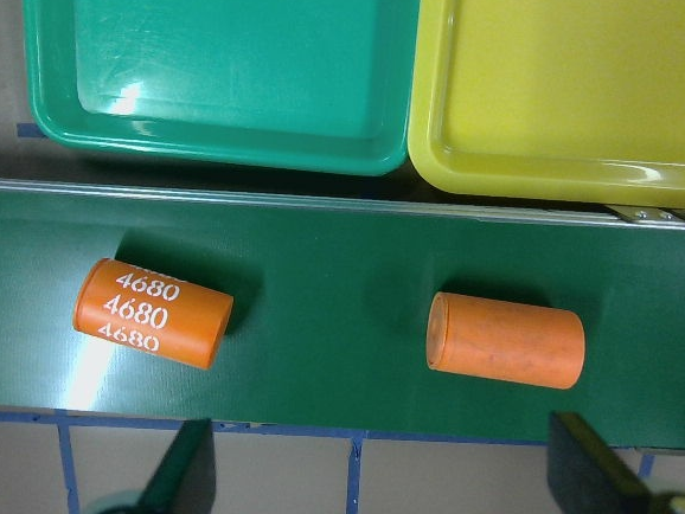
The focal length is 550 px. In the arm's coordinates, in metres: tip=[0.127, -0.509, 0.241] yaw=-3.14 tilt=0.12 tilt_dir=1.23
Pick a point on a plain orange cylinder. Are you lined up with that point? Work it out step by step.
Plain orange cylinder: at (480, 336)
Spot straight below the gripper: (368, 261)
Gap right in the image ≈ 0.063 m
Gap up in the image ≈ -0.038 m
Image right, in the arm's axes = (cos(yaw), sin(yaw)) = (cos(-3.14), sin(-3.14)) = (-1.000, -0.002)
Image up, in the arm's axes = (-sin(yaw), cos(yaw)) = (0.002, -1.000)
Move = gap right × image right + gap up × image up = 0.063 × (-1.000, -0.002) + (-0.038) × (0.002, -1.000) = (-0.063, 0.038) m
Target = tip + move = (0.127, -0.509) + (-0.063, 0.038) = (0.064, -0.471) m
Distance to move = √((-0.063)² + 0.038²) = 0.074 m
Lined up (within 0.02 m)? 0.074 ≥ 0.02, so no
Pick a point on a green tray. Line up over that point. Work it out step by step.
Green tray: at (248, 55)
Spot straight below the gripper: (368, 261)
Gap right in the image ≈ -0.078 m
Gap up in the image ≈ 0.125 m
Image right, in the arm's axes = (cos(yaw), sin(yaw)) = (cos(-3.14), sin(-3.14)) = (-1.000, -0.002)
Image up, in the arm's axes = (-sin(yaw), cos(yaw)) = (0.002, -1.000)
Move = gap right × image right + gap up × image up = -0.078 × (-1.000, -0.002) + 0.125 × (0.002, -1.000) = (0.078, -0.125) m
Target = tip + move = (0.127, -0.509) + (0.078, -0.125) = (0.205, -0.634) m
Distance to move = √(0.078² + (-0.125)²) = 0.147 m
Lined up to begin with (within 0.02 m)? 0.147 ≥ 0.02, so no
